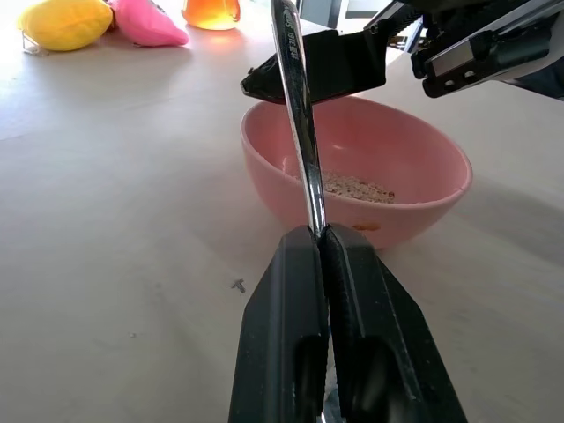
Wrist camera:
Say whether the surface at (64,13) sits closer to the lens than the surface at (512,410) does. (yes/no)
no
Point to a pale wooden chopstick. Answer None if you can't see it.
None
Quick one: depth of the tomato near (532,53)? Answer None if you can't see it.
None
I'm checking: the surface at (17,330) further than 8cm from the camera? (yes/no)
yes
